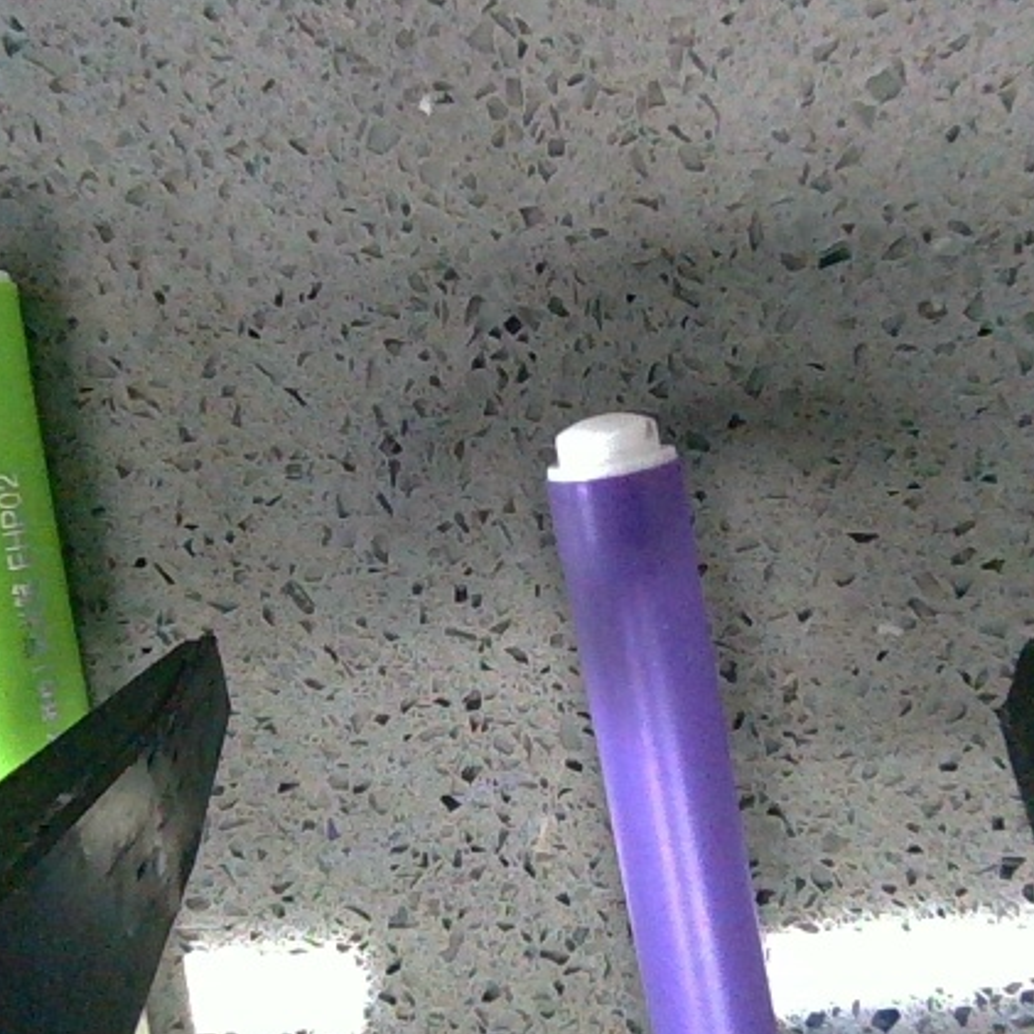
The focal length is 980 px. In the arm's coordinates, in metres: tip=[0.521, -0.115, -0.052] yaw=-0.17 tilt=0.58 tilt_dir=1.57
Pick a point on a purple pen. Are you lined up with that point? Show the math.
Purple pen: pixel (654, 708)
Going straight down, the gripper lands at: (604, 665)
Offset right in the picture ≈ 0.006 m
Offset up in the picture ≈ -0.005 m
Picture right, in the arm's axes = (cos(yaw), sin(yaw)) = (cos(-0.17), sin(-0.17)) = (0.986, -0.169)
Picture up, in the arm's axes = (-sin(yaw), cos(yaw)) = (0.169, 0.986)
Move = offset right × picture right + offset up × picture up = 0.006 × (0.986, -0.169) + (-0.005) × (0.169, 0.986) = (0.005, -0.006) m
Target = tip + move = (0.521, -0.115) + (0.005, -0.006) = (0.526, -0.121) m
Distance to move = √(0.005² + (-0.006)²) = 0.008 m
Lined up (within 0.02 m)? 0.008 < 0.02, so yes
